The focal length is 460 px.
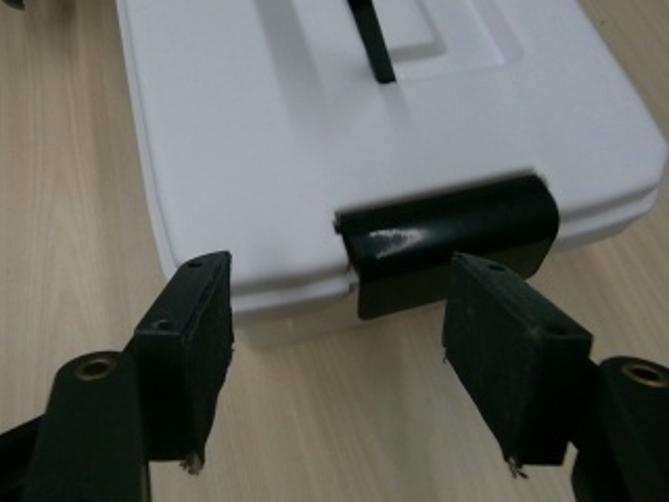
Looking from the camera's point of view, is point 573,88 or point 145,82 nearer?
point 145,82

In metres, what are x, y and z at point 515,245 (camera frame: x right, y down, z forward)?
(0.058, -0.002, 0.151)

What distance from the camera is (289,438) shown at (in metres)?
0.248

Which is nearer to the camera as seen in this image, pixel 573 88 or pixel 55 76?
pixel 573 88

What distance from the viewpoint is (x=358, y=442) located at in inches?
9.92

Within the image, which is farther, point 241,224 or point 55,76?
point 55,76

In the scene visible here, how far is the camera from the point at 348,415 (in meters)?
0.256

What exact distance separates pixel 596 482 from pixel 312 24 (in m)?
0.170

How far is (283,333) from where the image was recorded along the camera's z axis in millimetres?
236

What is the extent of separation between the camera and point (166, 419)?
71 mm

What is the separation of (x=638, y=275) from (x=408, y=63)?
0.226 m

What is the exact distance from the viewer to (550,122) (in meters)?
0.171

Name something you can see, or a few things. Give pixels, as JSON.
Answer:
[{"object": "scuffed clasp", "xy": [446, 245]}]

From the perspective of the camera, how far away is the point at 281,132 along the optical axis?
15.6cm

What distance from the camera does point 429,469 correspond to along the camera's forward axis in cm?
25.1

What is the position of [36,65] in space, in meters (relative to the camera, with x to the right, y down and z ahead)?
(-0.222, -0.138, 0.317)

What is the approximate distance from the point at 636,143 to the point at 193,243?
0.158 metres
